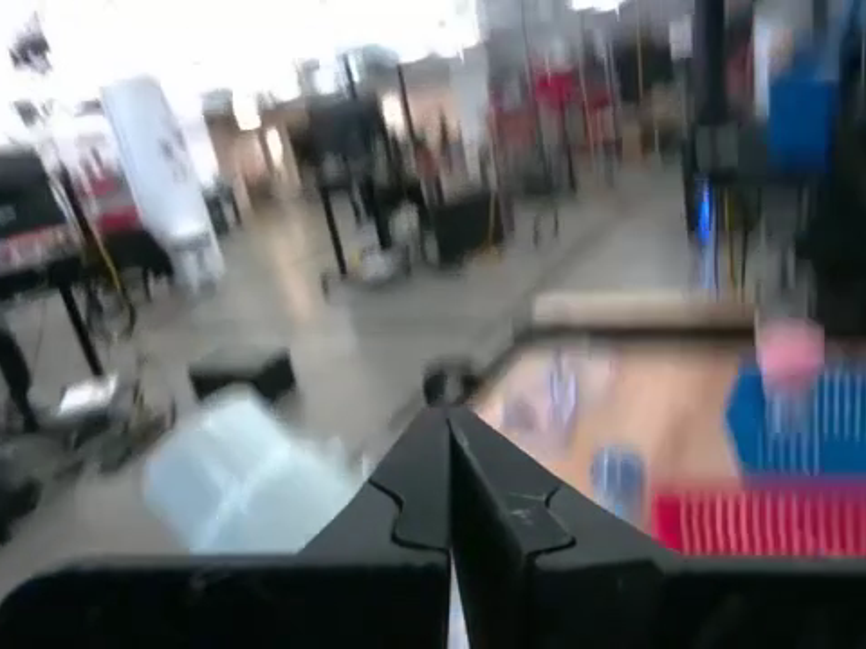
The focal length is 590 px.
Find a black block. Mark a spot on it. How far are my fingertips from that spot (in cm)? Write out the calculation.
Where the fingertips would meet: pixel (450, 432), depth ≈ 11.0 cm
Black block: pixel (253, 366), depth ≈ 307.3 cm
Forward = object depth − fingertip depth = 307.3 − 11.0 = 296.3 cm
Right of the fingertips ≈ -76.2 cm
Down from the fingertips ≈ 17.5 cm
Total distance = √(forward² + right² + down²) = √(296.3² + (-76.2)² + 17.5²) = 306.4 cm
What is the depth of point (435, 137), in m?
4.98
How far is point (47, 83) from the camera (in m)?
4.45
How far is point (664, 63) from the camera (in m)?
4.65
